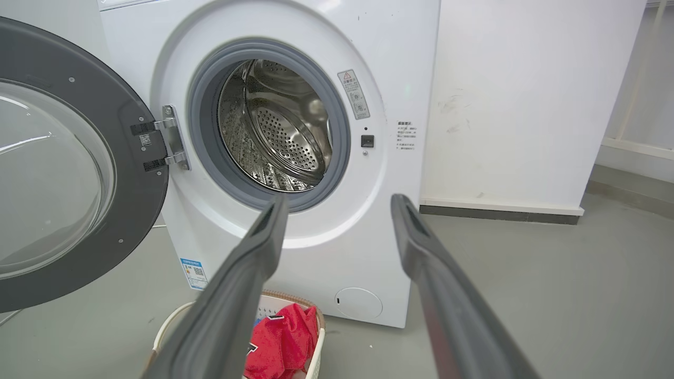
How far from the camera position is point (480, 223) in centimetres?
103.5

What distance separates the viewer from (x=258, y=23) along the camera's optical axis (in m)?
0.417

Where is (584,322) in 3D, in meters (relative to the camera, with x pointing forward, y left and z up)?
(0.620, -0.631, -0.344)

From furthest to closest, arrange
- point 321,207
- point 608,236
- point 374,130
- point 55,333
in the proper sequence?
point 608,236 > point 55,333 > point 321,207 > point 374,130

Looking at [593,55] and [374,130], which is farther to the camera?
[593,55]

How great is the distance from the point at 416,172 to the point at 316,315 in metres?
0.348

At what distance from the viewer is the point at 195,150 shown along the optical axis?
561 mm

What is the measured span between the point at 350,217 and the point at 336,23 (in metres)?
0.338

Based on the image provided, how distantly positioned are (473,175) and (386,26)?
0.808m

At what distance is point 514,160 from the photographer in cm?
94.1

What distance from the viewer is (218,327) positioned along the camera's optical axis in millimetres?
60

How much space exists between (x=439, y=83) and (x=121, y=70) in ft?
2.893

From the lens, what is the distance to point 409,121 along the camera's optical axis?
16.05 inches

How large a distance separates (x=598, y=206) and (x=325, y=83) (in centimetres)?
138.6

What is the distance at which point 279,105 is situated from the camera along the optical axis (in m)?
0.857

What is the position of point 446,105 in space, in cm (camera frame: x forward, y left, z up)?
(92.1, -39.7, 28.9)

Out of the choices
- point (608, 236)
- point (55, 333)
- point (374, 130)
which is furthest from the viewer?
point (608, 236)

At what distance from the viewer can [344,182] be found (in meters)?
0.504

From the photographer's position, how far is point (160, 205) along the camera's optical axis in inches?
21.70

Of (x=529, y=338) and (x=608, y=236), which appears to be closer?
(x=529, y=338)

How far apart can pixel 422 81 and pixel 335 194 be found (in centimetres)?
25.4

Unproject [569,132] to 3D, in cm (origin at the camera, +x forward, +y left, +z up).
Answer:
(86.0, -80.2, 18.3)
